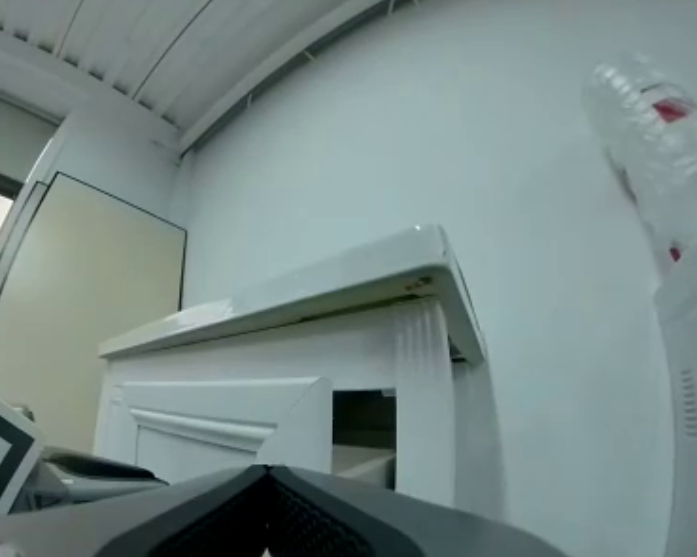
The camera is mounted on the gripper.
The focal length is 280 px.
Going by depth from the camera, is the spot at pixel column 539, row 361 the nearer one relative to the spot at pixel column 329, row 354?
No.

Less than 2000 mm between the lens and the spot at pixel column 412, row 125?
Yes.

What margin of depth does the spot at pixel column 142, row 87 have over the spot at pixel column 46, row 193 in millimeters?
805 mm.

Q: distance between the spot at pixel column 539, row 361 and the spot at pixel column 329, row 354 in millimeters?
529 mm.

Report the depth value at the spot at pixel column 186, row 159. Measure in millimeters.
2211 mm.

